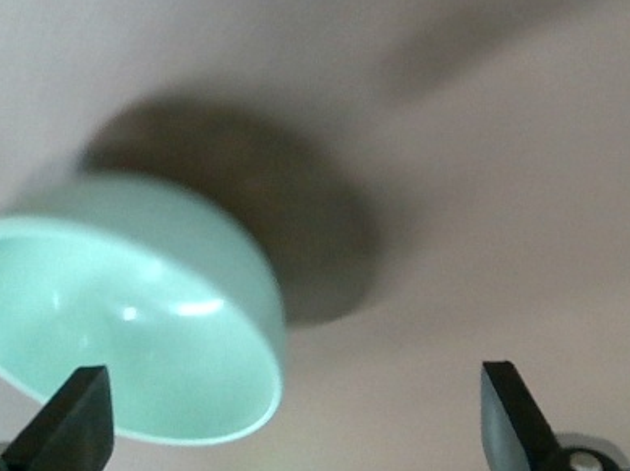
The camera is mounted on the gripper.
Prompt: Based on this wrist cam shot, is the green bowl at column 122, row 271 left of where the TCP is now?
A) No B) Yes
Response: B) Yes

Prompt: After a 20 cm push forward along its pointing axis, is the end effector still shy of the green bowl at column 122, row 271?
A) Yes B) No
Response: B) No

